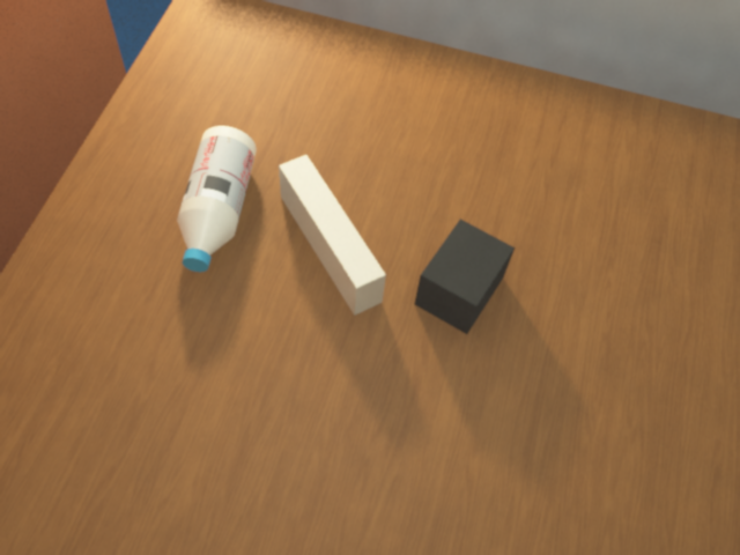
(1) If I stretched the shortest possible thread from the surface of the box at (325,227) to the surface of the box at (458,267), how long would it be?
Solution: 3.8 centimeters
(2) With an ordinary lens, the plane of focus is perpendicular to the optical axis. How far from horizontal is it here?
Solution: 31°
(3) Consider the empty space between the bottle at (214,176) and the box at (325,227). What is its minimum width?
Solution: 3.8 centimeters
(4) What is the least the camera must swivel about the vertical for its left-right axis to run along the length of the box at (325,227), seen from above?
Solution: 60°
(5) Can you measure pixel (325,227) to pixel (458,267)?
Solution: 15.8 centimeters
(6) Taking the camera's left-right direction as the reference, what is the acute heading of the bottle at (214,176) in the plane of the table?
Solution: 83°
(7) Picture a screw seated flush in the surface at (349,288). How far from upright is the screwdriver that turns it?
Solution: 89°
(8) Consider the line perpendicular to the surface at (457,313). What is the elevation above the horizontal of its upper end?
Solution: 0°
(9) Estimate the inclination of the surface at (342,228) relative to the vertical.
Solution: 90°
